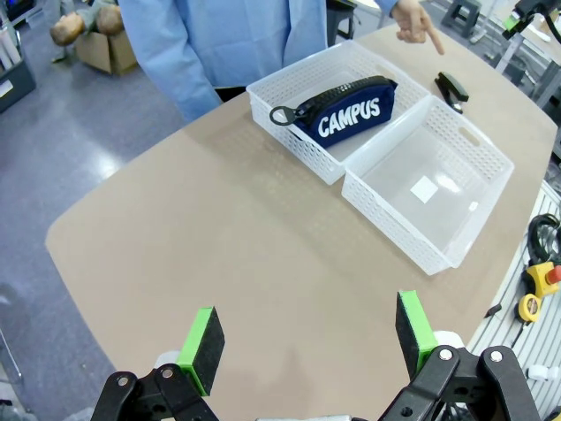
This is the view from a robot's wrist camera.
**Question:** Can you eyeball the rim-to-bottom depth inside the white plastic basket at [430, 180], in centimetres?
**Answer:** 7 cm.

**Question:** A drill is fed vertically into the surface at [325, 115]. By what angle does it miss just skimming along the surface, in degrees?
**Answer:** 7°.

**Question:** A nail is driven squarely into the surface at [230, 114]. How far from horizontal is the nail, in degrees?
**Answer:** 90°.

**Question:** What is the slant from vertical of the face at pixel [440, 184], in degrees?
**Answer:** 90°.

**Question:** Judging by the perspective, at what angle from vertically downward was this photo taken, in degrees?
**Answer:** 29°.

